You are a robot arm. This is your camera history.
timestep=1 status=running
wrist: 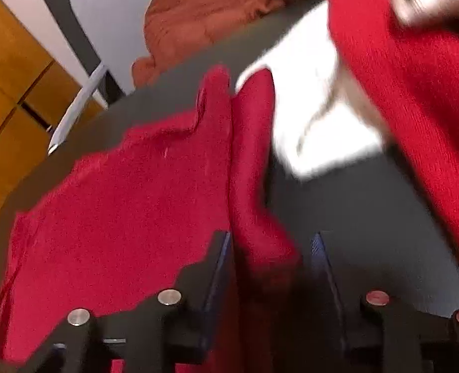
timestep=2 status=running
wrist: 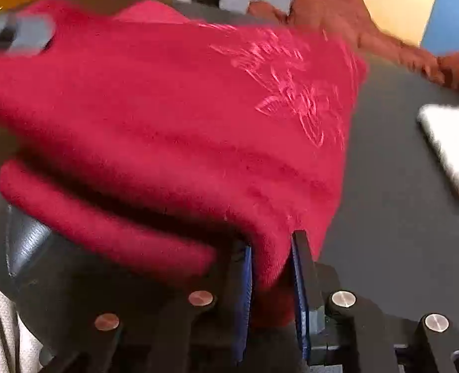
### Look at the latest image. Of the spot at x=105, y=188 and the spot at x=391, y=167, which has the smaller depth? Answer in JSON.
{"result": "spot at x=105, y=188"}

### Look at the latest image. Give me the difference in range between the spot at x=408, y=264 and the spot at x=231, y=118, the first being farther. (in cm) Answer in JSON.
{"result_cm": 4.9}

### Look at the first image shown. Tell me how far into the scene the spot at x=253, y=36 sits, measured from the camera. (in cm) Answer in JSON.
{"result_cm": 36.9}

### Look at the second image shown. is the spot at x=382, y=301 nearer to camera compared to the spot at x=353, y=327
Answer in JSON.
{"result": false}

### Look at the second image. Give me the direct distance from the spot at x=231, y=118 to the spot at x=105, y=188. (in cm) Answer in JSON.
{"result_cm": 6.3}

